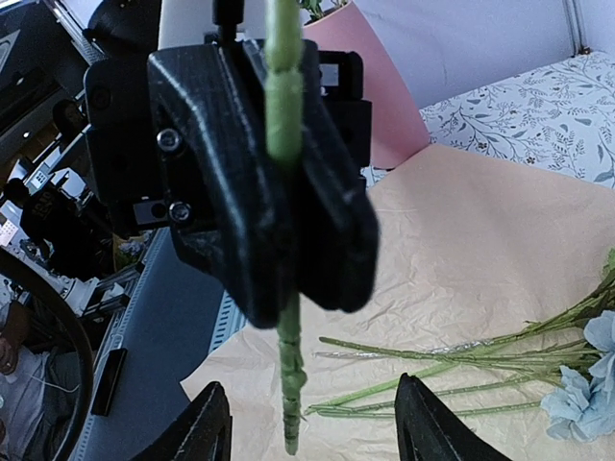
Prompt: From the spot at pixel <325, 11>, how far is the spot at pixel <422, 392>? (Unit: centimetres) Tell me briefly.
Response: Approximately 49.3 centimeters.

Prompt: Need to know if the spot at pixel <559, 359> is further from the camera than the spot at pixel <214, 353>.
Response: No

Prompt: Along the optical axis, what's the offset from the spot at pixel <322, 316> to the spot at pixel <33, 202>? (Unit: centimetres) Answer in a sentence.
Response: The spot at pixel <33, 202> is farther by 156.6 centimeters.

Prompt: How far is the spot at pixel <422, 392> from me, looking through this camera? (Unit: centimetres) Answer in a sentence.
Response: That's 7.9 centimeters.

